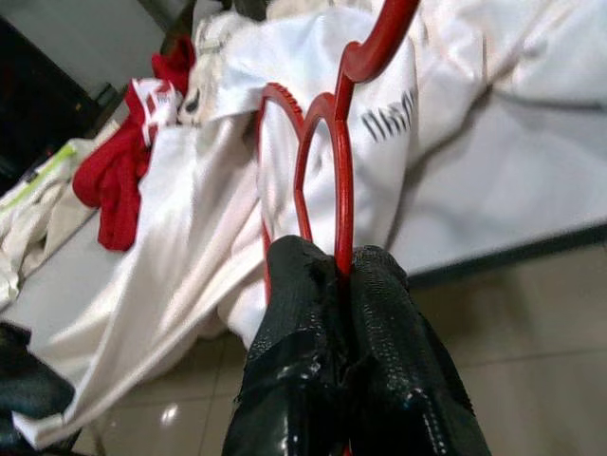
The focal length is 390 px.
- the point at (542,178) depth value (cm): 19.4
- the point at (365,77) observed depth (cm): 7.3
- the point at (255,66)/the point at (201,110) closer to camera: point at (255,66)
